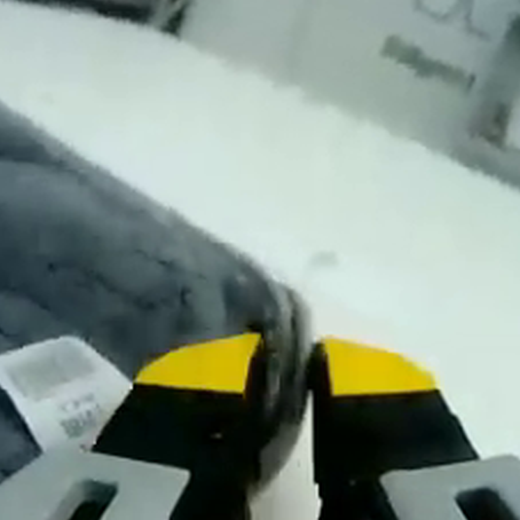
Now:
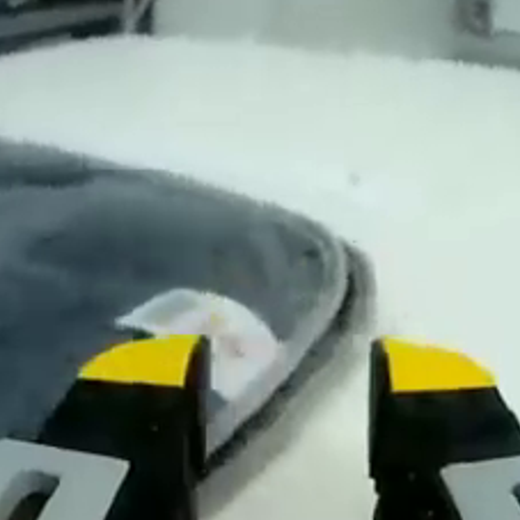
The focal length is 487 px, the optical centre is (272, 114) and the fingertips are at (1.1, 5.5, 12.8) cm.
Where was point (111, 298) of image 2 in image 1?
out of view
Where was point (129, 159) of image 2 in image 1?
[92, 154]
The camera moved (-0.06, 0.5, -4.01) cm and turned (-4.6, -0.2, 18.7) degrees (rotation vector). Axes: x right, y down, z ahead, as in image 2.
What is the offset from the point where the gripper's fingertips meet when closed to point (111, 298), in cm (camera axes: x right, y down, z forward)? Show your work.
Same point in image 1: out of view, so can't triangulate
Depth ≈ 17.5 cm
Right of the camera ≈ -6.4 cm
Down from the camera ≈ 7.3 cm
Offset = (right, down, depth) − fingertips = (-6.4, 7.3, 17.5) − (1.1, 5.5, 12.8) = (-7.5, 1.8, 4.7) cm
Between the fingers? no
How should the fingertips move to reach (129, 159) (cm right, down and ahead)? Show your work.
Same point in image 1: (92, 154)
Lens distortion: too large to triangulate
Depth ≈ 35.1 cm
Right of the camera ≈ -10.7 cm
Down from the camera ≈ 3.4 cm
Offset = (right, down, depth) − fingertips = (-10.7, 3.4, 35.1) − (1.1, 5.5, 12.8) = (-11.8, -2.1, 22.3) cm
Between the fingers? no
